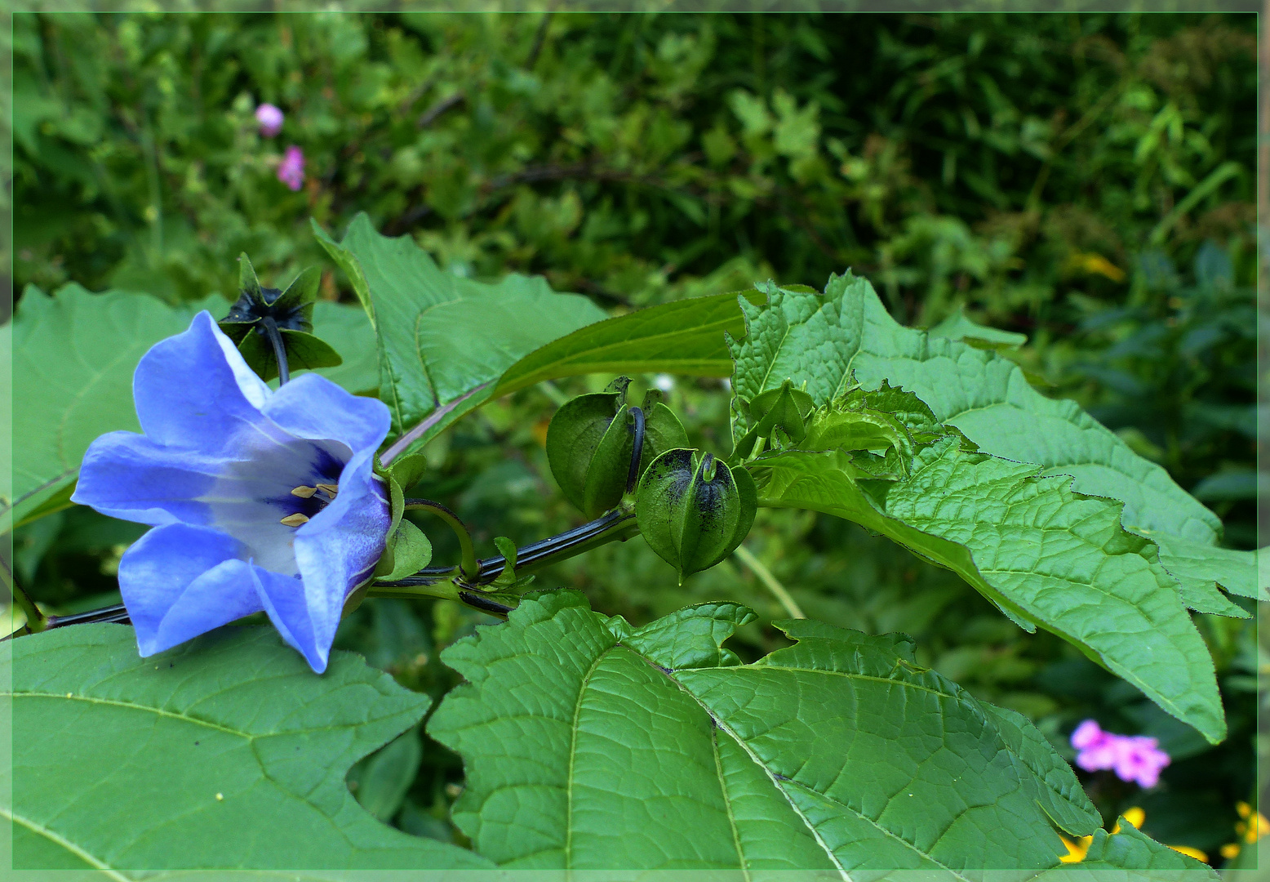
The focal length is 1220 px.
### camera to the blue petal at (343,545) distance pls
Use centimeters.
Around 13.4cm

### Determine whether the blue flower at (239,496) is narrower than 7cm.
Yes

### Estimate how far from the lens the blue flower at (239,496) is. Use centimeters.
Around 15.0cm

